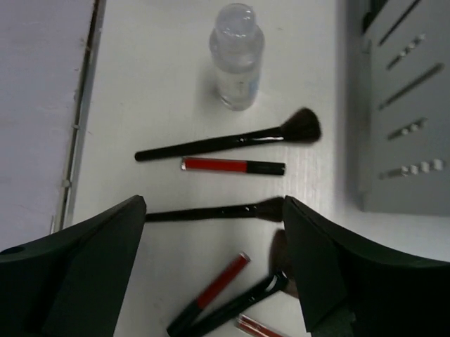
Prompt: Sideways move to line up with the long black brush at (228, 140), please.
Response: 9 millimeters right

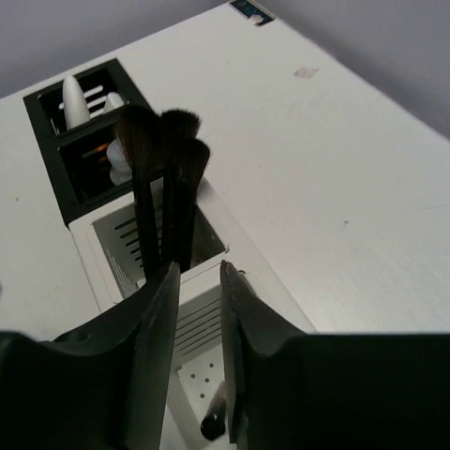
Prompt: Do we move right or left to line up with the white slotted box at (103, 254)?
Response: left

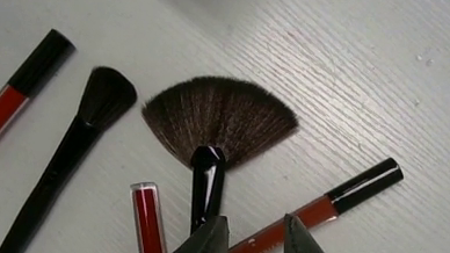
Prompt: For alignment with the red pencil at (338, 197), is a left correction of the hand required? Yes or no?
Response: no

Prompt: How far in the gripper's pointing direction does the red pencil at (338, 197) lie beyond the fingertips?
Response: roughly 56 millimeters

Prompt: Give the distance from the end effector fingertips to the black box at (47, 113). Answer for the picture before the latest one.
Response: roughly 308 millimeters

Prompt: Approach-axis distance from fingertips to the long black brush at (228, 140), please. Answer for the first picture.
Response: roughly 120 millimeters

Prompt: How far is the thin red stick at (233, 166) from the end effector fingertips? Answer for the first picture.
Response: roughly 128 millimeters

